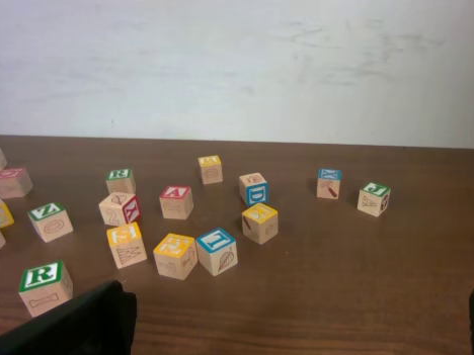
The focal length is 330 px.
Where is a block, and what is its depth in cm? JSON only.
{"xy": [175, 251], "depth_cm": 32.1}
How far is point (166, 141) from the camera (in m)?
0.639
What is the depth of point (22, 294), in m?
0.276
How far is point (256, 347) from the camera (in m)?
0.267
